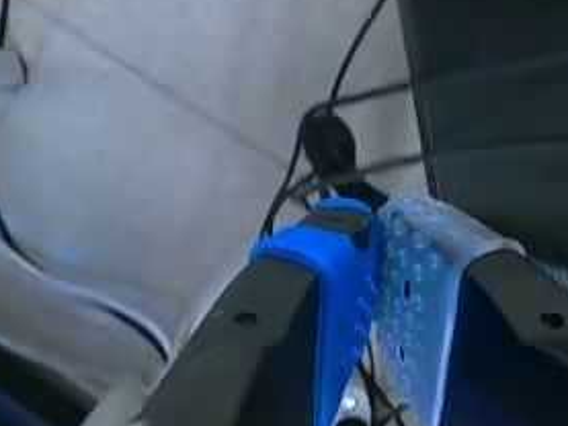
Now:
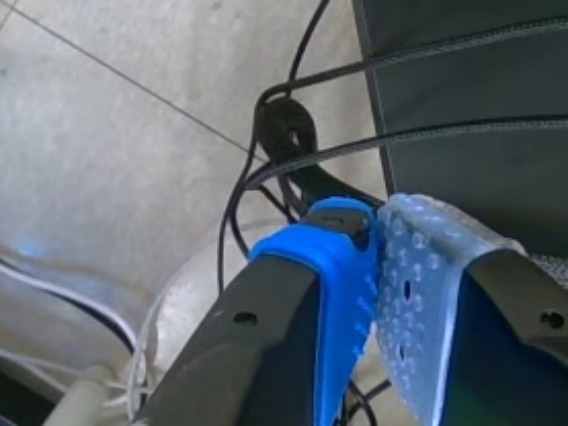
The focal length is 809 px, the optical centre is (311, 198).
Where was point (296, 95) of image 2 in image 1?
[337, 112]
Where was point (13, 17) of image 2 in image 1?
[58, 30]
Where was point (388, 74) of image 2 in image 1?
[437, 95]
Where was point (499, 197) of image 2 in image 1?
[541, 215]
